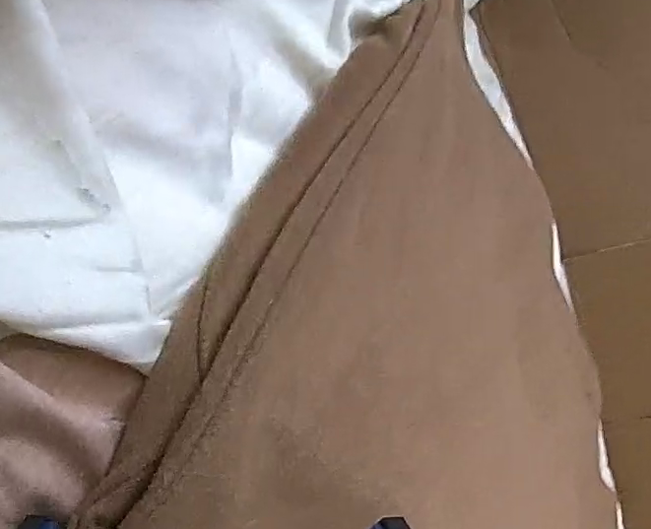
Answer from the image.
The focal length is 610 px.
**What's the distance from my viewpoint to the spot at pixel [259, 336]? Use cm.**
15.1 cm

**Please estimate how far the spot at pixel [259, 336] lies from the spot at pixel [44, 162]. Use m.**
0.068 m

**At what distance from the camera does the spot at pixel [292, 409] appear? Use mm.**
157 mm

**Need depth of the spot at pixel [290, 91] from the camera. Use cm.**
19.5 cm

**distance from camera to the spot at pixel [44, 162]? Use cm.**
11.5 cm

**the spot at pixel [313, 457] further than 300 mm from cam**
no

